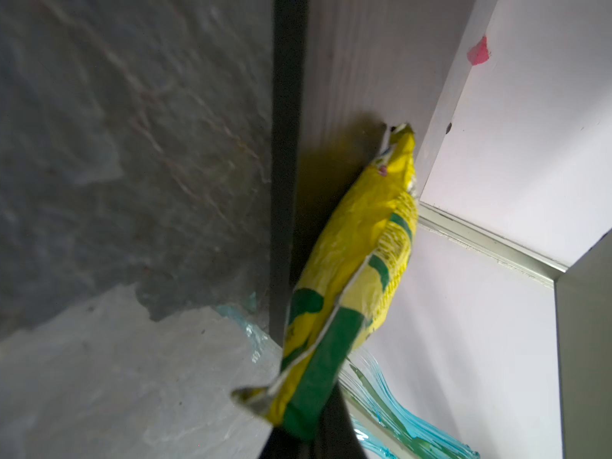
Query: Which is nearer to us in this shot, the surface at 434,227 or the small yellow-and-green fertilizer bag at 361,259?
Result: The small yellow-and-green fertilizer bag at 361,259
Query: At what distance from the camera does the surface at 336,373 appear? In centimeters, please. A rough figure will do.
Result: 7 centimeters
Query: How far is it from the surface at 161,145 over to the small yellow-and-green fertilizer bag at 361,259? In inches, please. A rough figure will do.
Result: 3 inches
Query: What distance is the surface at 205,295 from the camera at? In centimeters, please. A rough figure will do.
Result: 9 centimeters
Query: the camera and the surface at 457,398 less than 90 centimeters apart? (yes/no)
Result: Yes
